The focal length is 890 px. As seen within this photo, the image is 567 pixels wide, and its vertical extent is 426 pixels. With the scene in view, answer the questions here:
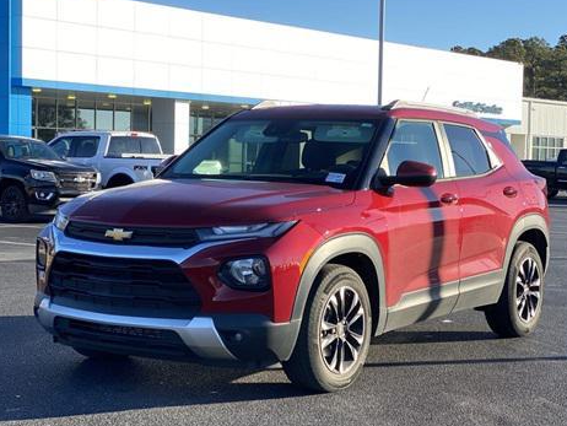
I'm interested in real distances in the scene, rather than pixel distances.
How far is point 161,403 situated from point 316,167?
193 centimetres

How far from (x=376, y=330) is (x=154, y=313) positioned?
161 cm

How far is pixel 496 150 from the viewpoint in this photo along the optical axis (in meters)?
7.65

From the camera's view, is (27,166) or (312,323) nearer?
(312,323)

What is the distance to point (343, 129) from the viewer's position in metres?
6.42

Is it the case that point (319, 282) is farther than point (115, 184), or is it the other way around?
point (115, 184)

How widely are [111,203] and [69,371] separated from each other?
1379 mm

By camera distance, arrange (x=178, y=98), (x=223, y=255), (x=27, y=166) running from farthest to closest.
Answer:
(x=178, y=98), (x=27, y=166), (x=223, y=255)

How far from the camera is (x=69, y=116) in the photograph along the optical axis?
38.6 metres

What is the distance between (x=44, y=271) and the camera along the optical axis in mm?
5669

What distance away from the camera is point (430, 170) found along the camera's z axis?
19.4 feet

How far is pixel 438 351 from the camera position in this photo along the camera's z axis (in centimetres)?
708

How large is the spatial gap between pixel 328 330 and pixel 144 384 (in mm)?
1298

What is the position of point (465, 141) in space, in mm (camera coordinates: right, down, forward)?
(1491, -582, 7254)

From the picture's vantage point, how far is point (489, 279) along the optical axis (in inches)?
280

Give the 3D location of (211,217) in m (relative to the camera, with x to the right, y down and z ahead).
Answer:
(-0.42, 0.03, 5.15)

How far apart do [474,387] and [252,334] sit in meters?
1.81

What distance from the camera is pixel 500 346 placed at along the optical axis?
731 centimetres

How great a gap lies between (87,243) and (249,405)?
1.39 m

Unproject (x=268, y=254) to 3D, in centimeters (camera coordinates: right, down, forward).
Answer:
(-9, 24, 505)

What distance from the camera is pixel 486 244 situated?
7074 millimetres

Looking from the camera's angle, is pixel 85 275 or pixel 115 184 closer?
pixel 85 275

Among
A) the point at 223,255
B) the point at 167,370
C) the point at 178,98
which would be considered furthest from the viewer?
the point at 178,98
